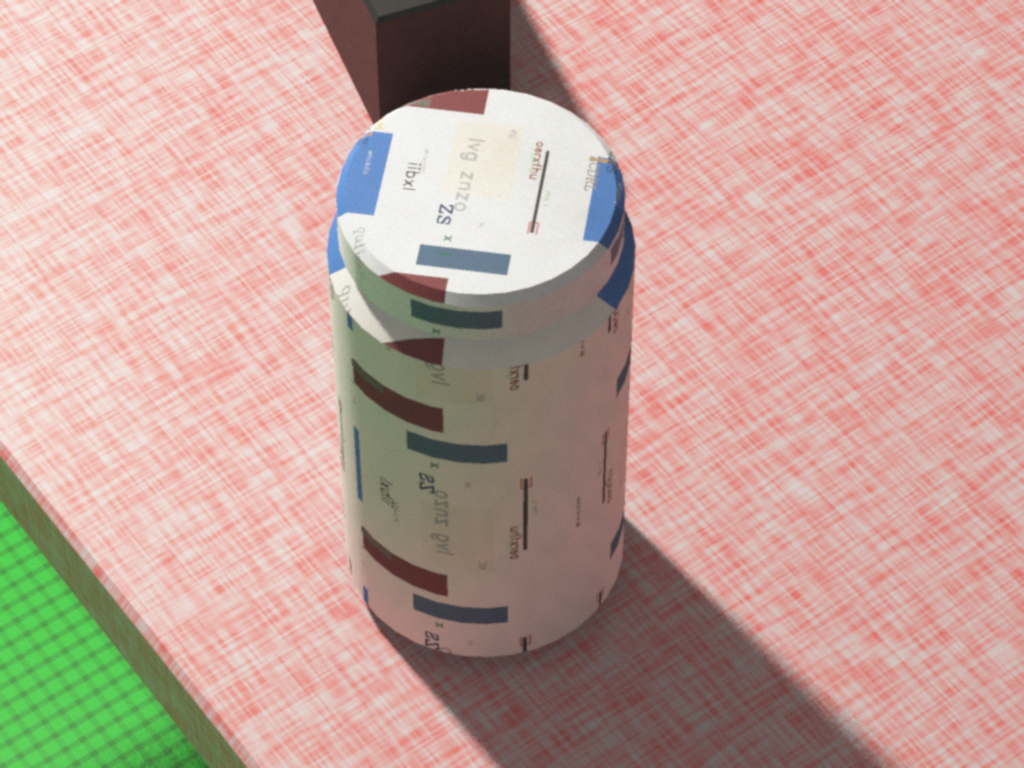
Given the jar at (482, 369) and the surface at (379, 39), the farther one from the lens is the surface at (379, 39).
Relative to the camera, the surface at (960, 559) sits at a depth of 867 mm.
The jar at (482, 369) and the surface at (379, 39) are 192 mm apart.
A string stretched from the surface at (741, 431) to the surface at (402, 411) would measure 145 mm.
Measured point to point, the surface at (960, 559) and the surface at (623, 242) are 149 mm apart.
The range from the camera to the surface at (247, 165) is 948 mm.
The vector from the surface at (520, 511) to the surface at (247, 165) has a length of 190 mm.
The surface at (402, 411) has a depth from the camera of 773 mm.
